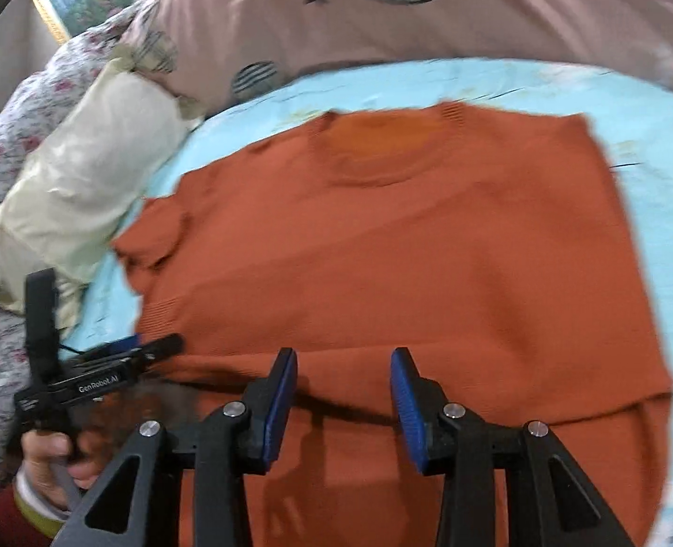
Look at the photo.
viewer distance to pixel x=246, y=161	32 centimetres.
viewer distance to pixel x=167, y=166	49 centimetres.
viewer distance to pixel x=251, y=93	44 centimetres.
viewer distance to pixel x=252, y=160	31 centimetres.
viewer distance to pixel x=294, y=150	29 centimetres.
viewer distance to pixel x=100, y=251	42 centimetres.
